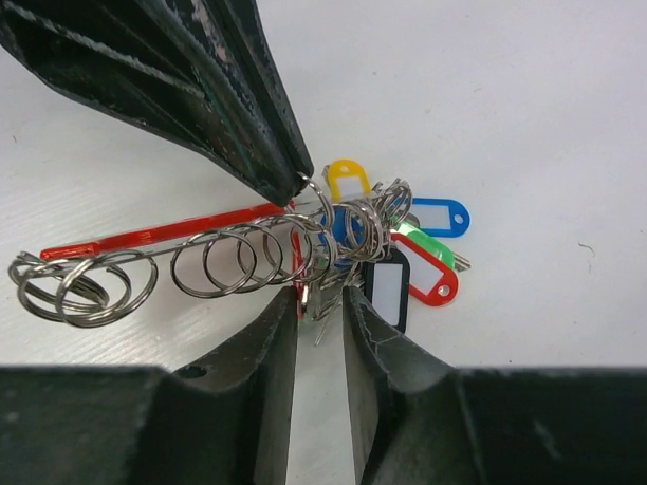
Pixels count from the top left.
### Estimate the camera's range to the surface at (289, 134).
11.1 centimeters

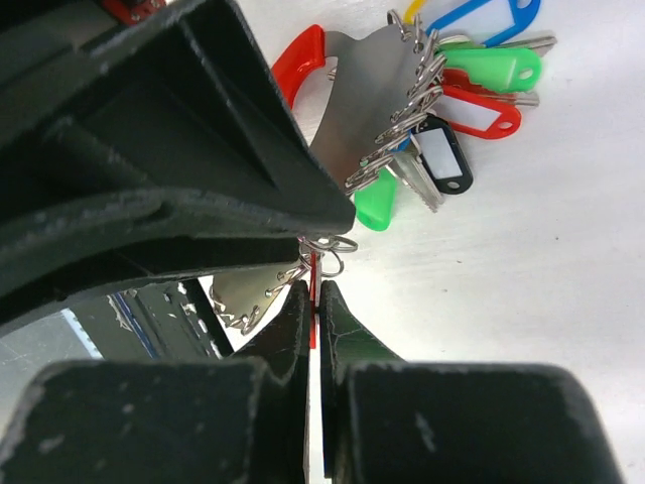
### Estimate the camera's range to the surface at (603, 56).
16.4 centimeters

